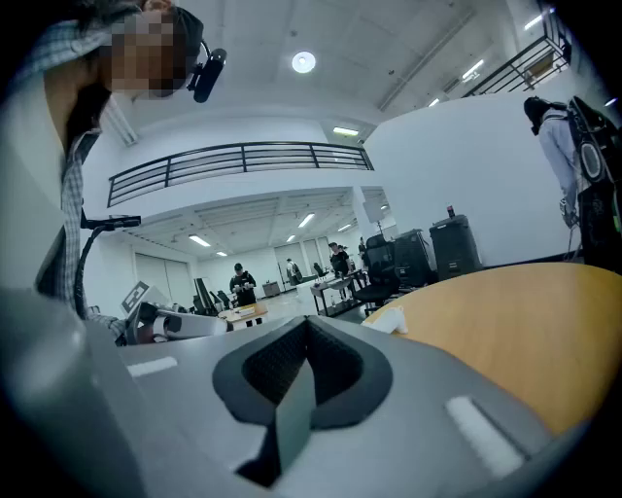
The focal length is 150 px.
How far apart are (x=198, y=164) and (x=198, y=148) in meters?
0.46

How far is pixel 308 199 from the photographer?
3.14m

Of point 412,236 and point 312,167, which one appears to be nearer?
point 412,236

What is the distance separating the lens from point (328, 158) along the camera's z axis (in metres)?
2.82

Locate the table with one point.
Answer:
(516, 326)

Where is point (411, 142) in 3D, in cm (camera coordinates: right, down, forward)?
(178.6, -183.6, 198.1)

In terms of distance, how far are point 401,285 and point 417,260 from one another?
497 mm

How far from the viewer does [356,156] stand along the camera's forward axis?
10.350 ft

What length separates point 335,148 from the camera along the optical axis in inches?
116.59

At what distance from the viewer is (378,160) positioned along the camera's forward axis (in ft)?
9.15

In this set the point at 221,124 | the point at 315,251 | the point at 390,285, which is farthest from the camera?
the point at 315,251

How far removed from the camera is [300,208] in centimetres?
349.1

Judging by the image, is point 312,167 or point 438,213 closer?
point 438,213

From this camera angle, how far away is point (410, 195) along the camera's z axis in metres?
2.32

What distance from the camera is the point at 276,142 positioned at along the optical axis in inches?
93.92

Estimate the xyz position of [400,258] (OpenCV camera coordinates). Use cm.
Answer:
(142.0, 19.1, 210.3)

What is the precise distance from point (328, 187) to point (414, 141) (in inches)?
70.30

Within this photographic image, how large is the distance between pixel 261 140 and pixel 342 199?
232.3 cm
